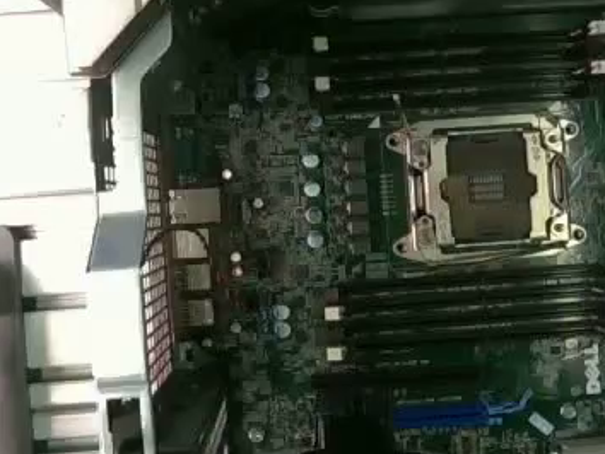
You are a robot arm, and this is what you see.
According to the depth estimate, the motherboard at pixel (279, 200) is 35.5cm from the camera.
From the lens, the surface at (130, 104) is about 22.0cm away.
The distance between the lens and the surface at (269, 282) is 35.7cm.
